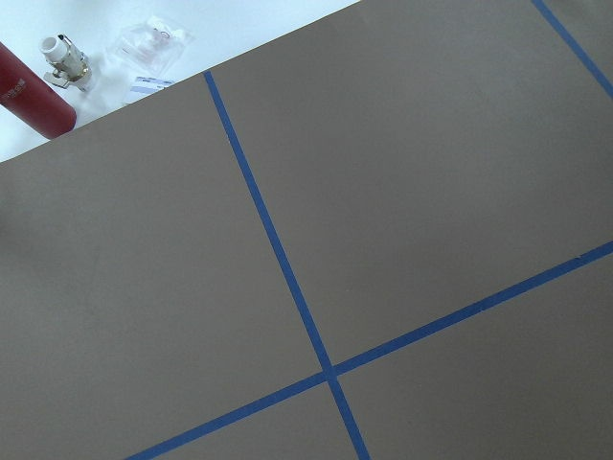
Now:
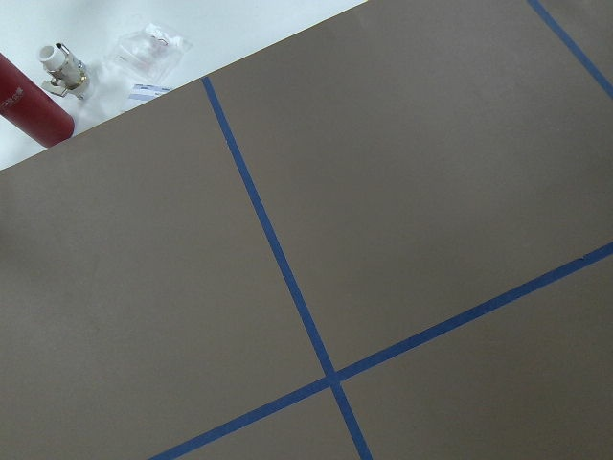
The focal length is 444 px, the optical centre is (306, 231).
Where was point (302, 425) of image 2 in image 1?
[299, 418]
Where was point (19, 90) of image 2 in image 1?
[21, 82]
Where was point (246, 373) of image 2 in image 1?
[244, 366]
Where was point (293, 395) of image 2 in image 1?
[291, 388]
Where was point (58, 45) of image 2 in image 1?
[61, 36]
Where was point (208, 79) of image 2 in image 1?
[210, 72]
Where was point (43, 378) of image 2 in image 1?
[44, 368]
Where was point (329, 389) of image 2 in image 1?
[325, 383]
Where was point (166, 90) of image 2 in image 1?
[168, 83]
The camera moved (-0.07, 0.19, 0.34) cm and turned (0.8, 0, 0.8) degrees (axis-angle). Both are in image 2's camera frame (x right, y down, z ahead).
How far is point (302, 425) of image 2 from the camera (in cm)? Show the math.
Same point in image 1: (299, 418)
Lens distortion: small
Without the rotation = (299, 418) rotated by (-0.8, 0, -0.8) degrees = (302, 425)
Parallax in x = 302 − 302 = 0 px, too small to triangulate
Depth by eye ≈ 42.7 cm
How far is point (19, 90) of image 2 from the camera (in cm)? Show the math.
Same point in image 1: (21, 82)
Lens distortion: small
Without the rotation = (21, 82) rotated by (-0.8, 0, -0.8) degrees = (20, 93)
Parallax in y = 93 − 90 = 3 px, too small to triangulate
Depth by eye ≈ 58.1 cm
